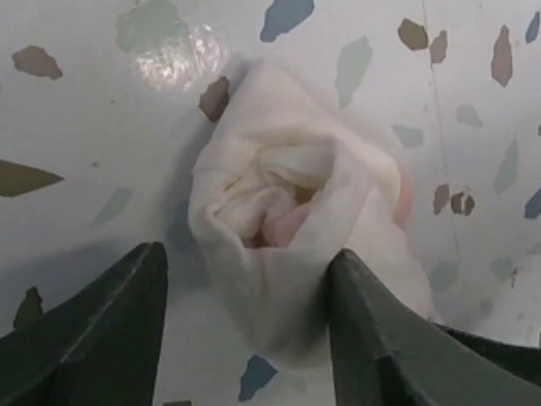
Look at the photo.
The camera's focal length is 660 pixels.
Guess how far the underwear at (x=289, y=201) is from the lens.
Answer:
156 mm.
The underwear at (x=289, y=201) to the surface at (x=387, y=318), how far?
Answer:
59 mm.
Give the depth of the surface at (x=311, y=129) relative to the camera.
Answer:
158 mm.
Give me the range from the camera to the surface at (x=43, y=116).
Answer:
139 mm.
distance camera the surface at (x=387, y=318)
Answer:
101 mm.
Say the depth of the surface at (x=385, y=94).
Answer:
196 mm.
